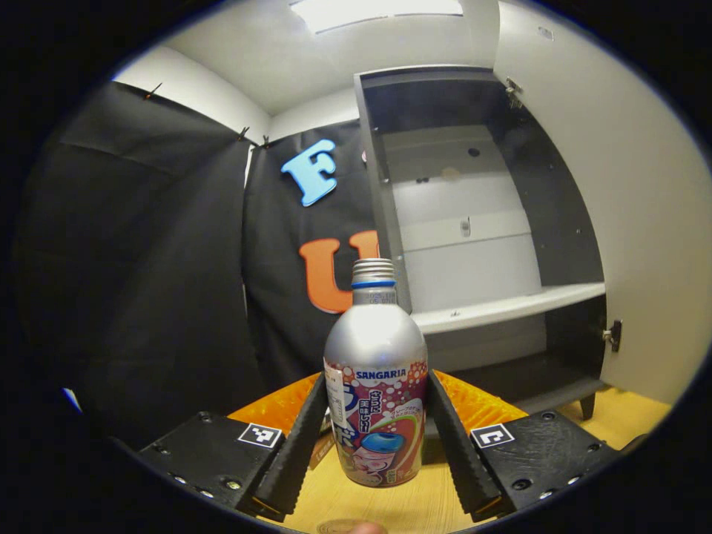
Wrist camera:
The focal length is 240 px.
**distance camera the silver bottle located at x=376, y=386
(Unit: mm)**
99 mm or so.

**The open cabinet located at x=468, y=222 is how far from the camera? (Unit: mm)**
Depth: 544 mm.

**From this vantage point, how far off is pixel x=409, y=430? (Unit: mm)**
Its depth is about 99 mm.

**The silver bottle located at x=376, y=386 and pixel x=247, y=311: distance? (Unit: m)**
My estimate is 0.857 m.

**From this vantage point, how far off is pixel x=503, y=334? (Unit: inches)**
17.6 in from the camera.

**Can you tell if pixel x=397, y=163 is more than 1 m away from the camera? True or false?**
false

